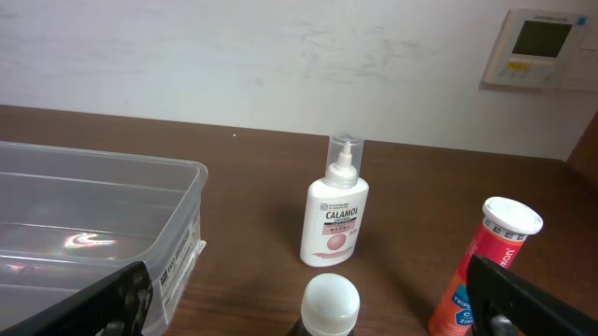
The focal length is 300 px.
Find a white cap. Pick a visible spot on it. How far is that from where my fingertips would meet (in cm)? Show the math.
Where the fingertips would meet: at (295, 278), depth: about 9.5 cm
White cap: at (331, 297), depth: about 16.0 cm
Ahead = object depth - fingertip depth = 16.0 - 9.5 = 6.5 cm
Right of the fingertips: about 1.9 cm
Down from the fingertips: about 3.4 cm
Straight-line distance = sqrt(ahead^2 + right^2 + down^2) = sqrt(6.5^2 + 1.9^2 + 3.4^2) = 7.6 cm
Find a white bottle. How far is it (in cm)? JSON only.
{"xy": [337, 192], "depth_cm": 27.7}
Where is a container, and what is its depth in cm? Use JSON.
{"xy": [100, 208], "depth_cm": 31.7}
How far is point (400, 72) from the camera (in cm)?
56.5
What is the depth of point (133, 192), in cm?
30.4
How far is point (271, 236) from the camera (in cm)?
35.5
